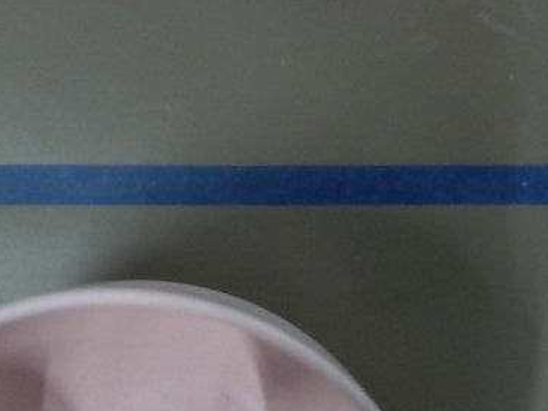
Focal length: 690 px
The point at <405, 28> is 0.0 cm above the table.
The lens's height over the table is 17.1 cm.
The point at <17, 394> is 1.5 cm above the table.
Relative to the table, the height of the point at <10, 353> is 1.9 cm.
